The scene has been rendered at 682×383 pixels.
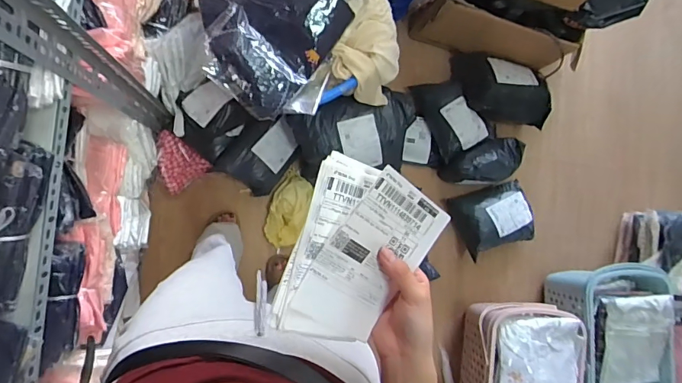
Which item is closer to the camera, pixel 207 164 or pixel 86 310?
pixel 86 310

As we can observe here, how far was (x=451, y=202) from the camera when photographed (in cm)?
134.4

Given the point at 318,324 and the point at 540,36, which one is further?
the point at 540,36

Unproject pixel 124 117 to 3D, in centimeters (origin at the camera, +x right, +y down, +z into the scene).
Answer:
(-48.6, -16.5, 96.3)

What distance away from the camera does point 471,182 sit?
1304 millimetres

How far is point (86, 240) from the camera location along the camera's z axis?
2.837ft

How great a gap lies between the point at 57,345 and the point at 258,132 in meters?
0.68

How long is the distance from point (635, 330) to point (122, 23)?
1.56 m

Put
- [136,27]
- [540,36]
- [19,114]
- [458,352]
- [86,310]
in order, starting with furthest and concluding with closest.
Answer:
[458,352] → [540,36] → [136,27] → [86,310] → [19,114]

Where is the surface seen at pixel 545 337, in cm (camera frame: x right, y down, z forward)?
(56.0, 39.9, 117.2)

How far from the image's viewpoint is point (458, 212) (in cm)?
131.6

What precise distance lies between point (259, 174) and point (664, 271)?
126.3 cm

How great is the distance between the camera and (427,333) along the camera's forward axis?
0.40 metres

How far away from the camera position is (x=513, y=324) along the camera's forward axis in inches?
44.80

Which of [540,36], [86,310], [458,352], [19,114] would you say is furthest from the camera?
[458,352]

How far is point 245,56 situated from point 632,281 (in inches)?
50.89

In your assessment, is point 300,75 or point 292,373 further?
point 300,75

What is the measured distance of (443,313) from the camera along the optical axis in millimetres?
1366

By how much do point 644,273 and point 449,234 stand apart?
1.961 ft

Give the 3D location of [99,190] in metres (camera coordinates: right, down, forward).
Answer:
(-0.517, -0.002, 0.919)

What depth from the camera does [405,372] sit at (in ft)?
1.32

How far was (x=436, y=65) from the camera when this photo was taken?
1.45 m

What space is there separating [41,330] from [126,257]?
1.331 feet
